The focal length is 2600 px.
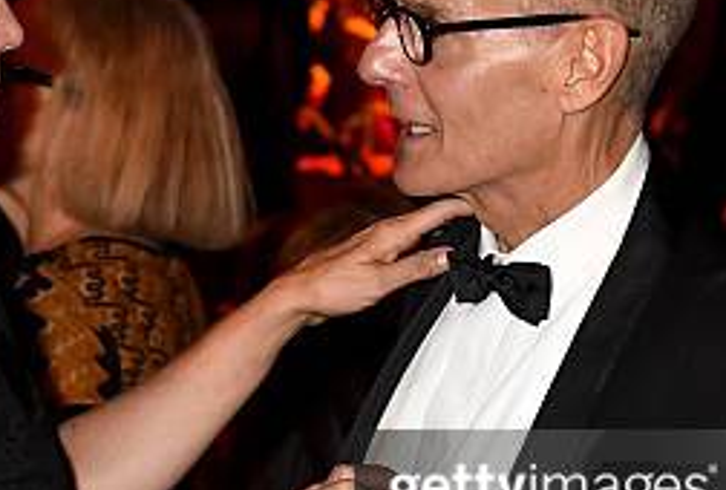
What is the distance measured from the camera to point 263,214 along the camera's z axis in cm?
748

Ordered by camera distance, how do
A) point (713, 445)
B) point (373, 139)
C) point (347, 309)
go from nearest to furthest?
point (713, 445) → point (347, 309) → point (373, 139)

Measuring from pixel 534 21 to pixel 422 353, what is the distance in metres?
0.35

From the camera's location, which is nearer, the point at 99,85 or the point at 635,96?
the point at 635,96

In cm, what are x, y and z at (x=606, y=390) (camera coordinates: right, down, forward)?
(18, 11, 196)

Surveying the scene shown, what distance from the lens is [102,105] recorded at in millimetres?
3213

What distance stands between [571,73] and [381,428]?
37 cm

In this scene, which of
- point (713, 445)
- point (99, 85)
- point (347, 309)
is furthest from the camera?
point (99, 85)

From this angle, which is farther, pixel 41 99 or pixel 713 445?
pixel 41 99

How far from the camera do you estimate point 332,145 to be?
28.0ft

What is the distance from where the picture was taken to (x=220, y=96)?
3.29 m

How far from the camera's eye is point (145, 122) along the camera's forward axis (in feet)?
10.5

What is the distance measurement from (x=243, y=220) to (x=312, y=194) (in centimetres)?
434

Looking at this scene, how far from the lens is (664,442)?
6.27 ft

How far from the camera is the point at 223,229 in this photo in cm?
328

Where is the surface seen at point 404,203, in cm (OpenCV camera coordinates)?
(5, -5, 344)

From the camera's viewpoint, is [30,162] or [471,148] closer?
[471,148]

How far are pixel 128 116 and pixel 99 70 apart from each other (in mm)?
67

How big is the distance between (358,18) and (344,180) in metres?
2.12

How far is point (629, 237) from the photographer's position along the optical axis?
2034 mm

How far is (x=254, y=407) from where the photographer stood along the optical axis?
3361 mm

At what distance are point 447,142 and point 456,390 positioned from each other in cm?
22

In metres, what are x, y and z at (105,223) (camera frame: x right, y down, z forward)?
(-0.32, -0.03, 3.22)
